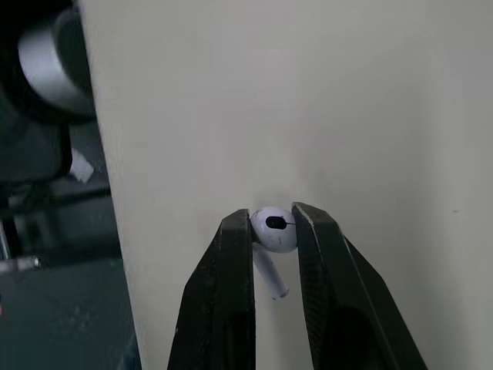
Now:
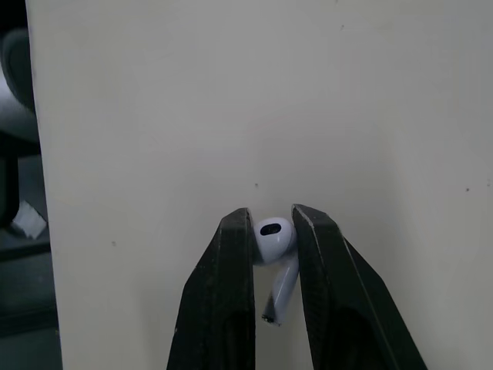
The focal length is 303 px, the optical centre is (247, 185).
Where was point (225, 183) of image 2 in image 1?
[245, 166]
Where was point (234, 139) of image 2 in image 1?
[254, 126]
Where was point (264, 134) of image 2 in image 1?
[282, 122]
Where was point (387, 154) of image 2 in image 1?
[399, 144]
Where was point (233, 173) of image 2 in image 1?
[253, 157]
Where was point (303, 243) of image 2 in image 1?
on the gripper
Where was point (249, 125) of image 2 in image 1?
[268, 113]
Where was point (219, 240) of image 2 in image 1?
on the gripper
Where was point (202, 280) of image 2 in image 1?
on the gripper
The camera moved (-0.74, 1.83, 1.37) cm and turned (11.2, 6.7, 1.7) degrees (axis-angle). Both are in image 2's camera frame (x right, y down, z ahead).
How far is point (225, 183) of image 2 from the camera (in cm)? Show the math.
In image 1: (245, 166)
Lens distortion: small
Corrected for the turn = (245, 166) rotated by (-11.2, -6.7, -1.7) degrees = (209, 226)
Shift in y = 226 - 183 = 43 px
Pixels from centre = 226 - 185 = 41 px
Depth = (focal length * move down - pixels from centre * move ahead) / shift = (303 * 1.83 - 41 * 1.37) / 43 = (554.49 - 56.17) / 43 = 498.32 / 43 = 11.6 cm
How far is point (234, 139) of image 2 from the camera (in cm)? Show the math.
In image 1: (254, 126)
Lens distortion: small
Corrected for the turn = (254, 126) rotated by (-11.2, -6.7, -1.7) degrees = (218, 186)
Shift in y = 186 - 139 = 47 px
Pixels from centre = 186 - 185 = 1 px
Depth = (focal length * move down - pixels from centre * move ahead) / shift = (303 * 1.83 - 1 * 1.37) / 47 = (554.49 - 1.37) / 47 = 553.12 / 47 = 11.8 cm
